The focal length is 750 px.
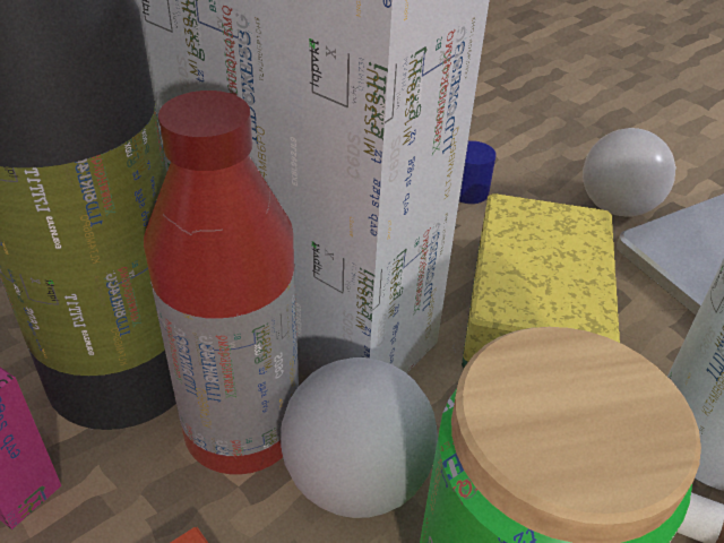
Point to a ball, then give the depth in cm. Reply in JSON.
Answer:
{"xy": [629, 172], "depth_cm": 45.8}

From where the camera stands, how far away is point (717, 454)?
327 millimetres

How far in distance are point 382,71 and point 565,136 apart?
35.8 centimetres

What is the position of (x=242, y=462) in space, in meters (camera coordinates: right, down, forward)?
(-0.054, 0.086, 0.336)

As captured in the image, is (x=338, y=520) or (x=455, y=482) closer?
(x=455, y=482)

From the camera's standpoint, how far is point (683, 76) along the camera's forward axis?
65.0 centimetres

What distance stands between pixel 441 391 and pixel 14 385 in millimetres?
199

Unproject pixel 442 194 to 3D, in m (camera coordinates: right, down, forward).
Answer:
(0.035, -0.034, 0.324)

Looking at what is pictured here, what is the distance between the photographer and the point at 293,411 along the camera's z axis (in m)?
0.30

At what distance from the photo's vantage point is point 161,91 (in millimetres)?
331

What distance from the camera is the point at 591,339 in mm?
247

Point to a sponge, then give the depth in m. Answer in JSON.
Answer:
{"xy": [542, 270], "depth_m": 0.397}

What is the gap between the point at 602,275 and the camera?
39.6 cm

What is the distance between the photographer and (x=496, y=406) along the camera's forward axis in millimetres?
225

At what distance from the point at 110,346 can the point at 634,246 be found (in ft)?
1.01

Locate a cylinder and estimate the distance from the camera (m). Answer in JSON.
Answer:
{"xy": [477, 172], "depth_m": 0.484}

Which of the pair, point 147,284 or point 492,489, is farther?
point 147,284

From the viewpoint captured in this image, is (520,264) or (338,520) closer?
(338,520)

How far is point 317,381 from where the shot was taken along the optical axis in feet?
1.00

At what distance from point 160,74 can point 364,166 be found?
112 millimetres

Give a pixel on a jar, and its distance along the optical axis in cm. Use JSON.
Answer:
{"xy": [561, 446], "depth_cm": 21.5}
